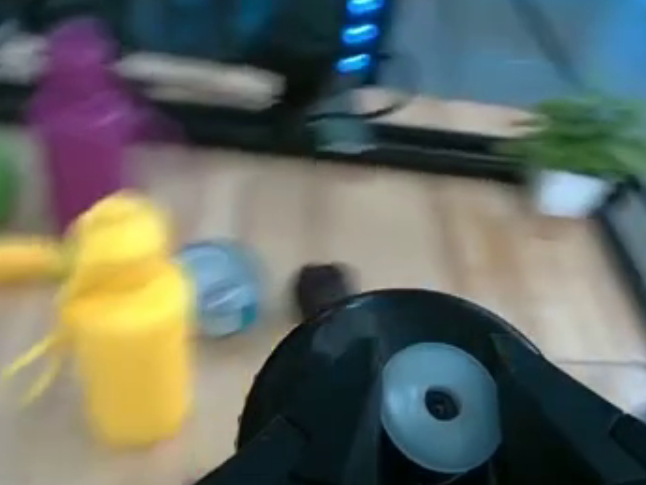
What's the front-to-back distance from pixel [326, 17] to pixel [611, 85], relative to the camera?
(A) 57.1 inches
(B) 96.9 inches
B
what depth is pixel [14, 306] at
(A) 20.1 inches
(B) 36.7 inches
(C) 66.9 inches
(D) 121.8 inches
A
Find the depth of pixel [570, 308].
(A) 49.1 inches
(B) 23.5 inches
B
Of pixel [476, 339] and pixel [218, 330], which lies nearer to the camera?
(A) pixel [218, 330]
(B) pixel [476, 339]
B
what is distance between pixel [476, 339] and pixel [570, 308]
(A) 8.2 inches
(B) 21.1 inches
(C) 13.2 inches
B
